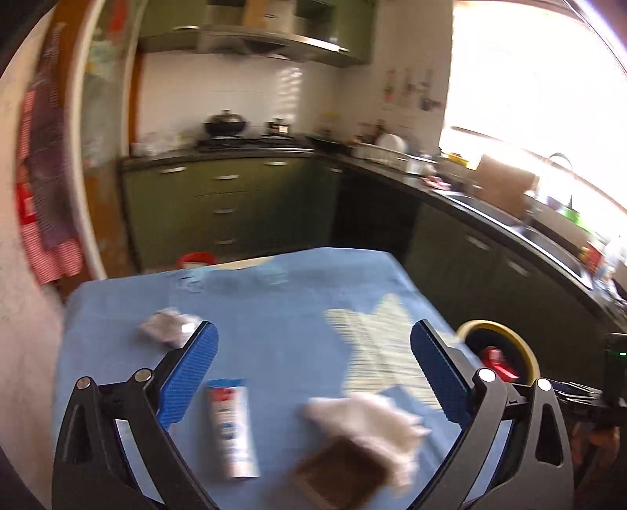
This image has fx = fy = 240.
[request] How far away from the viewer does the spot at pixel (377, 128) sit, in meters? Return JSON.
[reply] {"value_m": 1.57}
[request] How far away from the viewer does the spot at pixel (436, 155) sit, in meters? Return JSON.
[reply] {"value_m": 1.27}
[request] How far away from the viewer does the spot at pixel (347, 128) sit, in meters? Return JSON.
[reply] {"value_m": 1.83}
